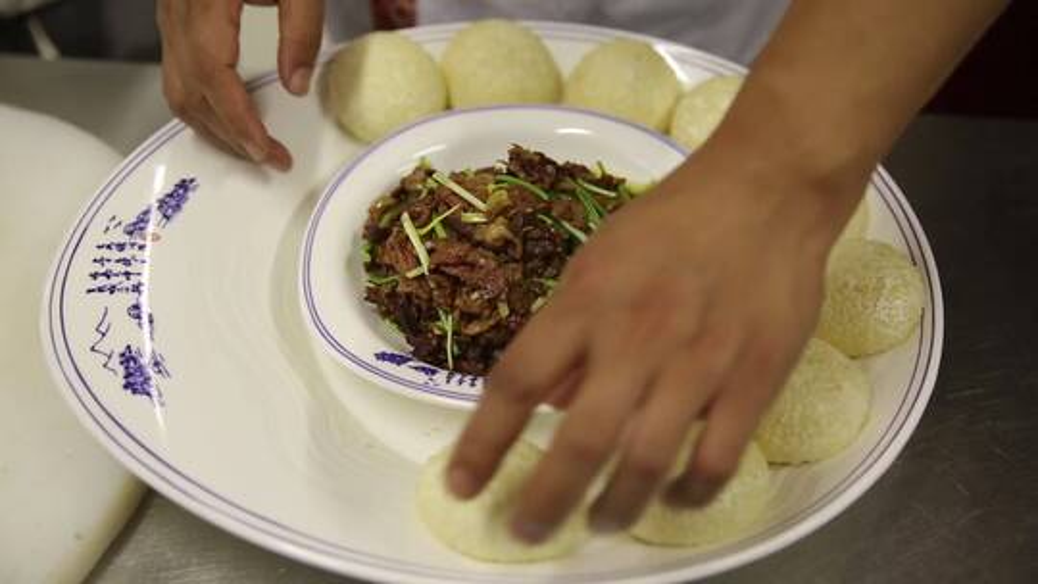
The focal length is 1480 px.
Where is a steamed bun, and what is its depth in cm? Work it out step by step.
Location: (491, 511)
Endpoints: (418, 490), (583, 540)
Size in pixels = sqrt((583 - 418)^2 + (540 - 490)^2) = 172 px
Physical size ≈ 6.4 cm
Depth = focal length * physical size / size in pixels = 1480 * 6.4 / 172 = 55.1 cm
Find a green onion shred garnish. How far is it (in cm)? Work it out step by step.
Location: (416, 243)
Endpoints: (404, 212), (427, 273)
Size in pixels = sqrt((427 - 404)^2 + (273 - 212)^2) = 65 px
Physical size ≈ 2.9 cm
Depth = focal length * physical size / size in pixels = 1480 * 2.9 / 65 = 66.0 cm
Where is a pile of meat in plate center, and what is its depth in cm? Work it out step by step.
Location: (479, 250)
Endpoints: (383, 316), (602, 168)
Size in pixels = sqrt((602 - 383)^2 + (316 - 168)^2) = 264 px
Physical size ≈ 11.4 cm
Depth = focal length * physical size / size in pixels = 1480 * 11.4 / 264 = 63.9 cm
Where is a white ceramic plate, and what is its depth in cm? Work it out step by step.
Location: (443, 152)
Endpoints: (312, 325), (596, 114)
Size in pixels = sqrt((596 - 312)^2 + (325 - 114)^2) = 354 px
Physical size ≈ 16.4 cm
Depth = focal length * physical size / size in pixels = 1480 * 16.4 / 354 = 68.6 cm
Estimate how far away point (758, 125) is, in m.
0.467
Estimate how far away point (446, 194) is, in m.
0.656
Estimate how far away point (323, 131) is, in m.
0.734
